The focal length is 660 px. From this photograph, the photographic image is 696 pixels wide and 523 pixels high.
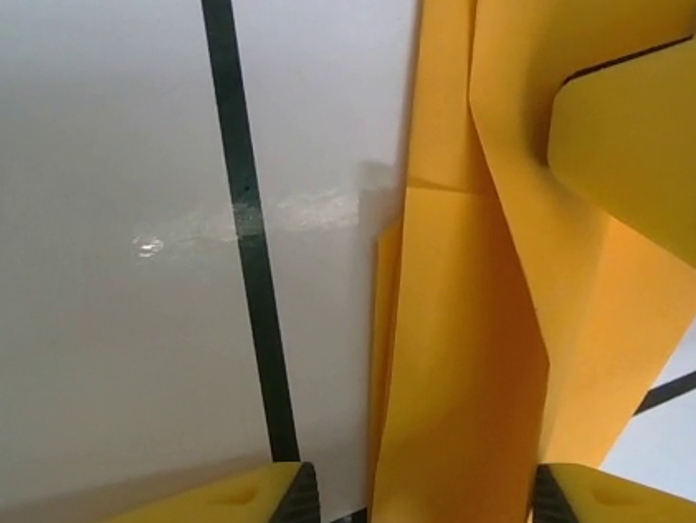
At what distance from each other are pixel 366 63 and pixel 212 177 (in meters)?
0.028

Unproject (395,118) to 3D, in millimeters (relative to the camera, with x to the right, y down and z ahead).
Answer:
(7, -22, 99)

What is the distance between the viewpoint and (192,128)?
0.283 ft

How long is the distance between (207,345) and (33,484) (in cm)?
2.5

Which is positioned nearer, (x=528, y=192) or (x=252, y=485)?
(x=252, y=485)

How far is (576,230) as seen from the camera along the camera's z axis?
0.110 meters

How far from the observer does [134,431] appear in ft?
0.282

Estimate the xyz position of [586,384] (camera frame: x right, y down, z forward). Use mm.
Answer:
(44, 23, 117)

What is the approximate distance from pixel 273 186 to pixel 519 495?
0.212ft

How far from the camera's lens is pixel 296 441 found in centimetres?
9.5

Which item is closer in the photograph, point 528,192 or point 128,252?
point 128,252

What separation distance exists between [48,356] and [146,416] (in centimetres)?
1.4

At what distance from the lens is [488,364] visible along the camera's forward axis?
10.4cm

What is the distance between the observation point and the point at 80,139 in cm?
8.1

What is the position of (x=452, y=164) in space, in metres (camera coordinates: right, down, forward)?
(0.016, -0.015, 0.101)

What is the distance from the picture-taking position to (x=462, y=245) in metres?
0.102

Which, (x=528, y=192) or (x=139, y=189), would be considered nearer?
(x=139, y=189)

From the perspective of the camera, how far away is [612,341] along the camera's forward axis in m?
0.119

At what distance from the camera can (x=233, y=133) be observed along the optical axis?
3.49 inches

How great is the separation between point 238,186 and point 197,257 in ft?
0.036
